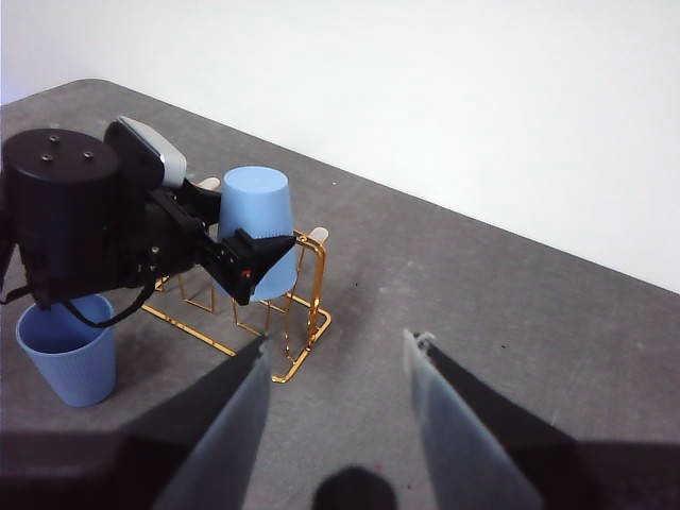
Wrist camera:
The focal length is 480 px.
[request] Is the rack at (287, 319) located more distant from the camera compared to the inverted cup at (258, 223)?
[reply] yes
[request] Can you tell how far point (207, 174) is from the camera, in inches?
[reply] 33.2in
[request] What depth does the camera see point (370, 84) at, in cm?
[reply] 81.9cm
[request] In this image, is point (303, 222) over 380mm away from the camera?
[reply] yes
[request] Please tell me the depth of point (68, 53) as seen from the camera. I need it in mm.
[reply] 1026mm
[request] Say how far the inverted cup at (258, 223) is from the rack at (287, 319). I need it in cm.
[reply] 26.0cm
